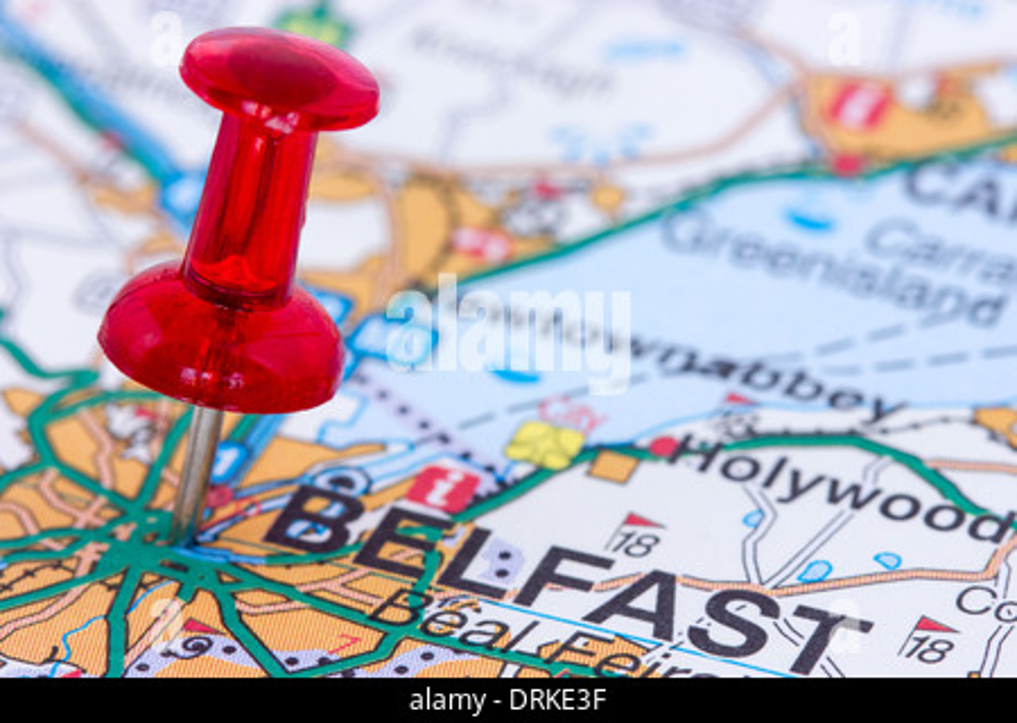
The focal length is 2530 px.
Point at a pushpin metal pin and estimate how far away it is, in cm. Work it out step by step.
Pixel: (245, 249)
Edge pixels: (177, 543), (290, 37)
Span in pixels = sqrt((290 - 177)**2 + (543 - 37)**2) = 518 px
Physical span ~ 1.9 cm
Depth = focal length * physical span / span in pixels = 2530 * 1.9 / 518 = 9.3 cm
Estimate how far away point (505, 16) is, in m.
0.136
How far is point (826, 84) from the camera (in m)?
0.131
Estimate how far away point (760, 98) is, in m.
0.130
